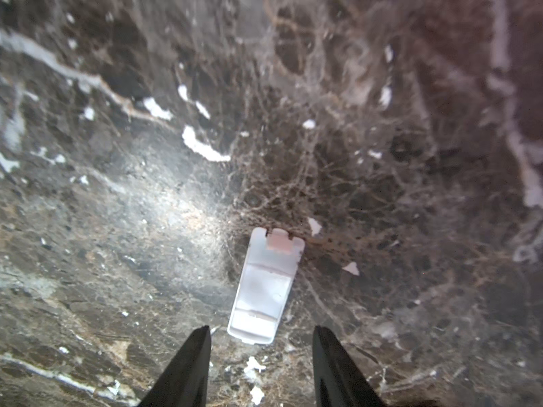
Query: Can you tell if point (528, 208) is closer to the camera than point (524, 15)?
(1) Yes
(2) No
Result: 2
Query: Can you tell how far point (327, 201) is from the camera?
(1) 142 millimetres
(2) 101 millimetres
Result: 2
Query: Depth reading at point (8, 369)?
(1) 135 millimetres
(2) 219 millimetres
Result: 1
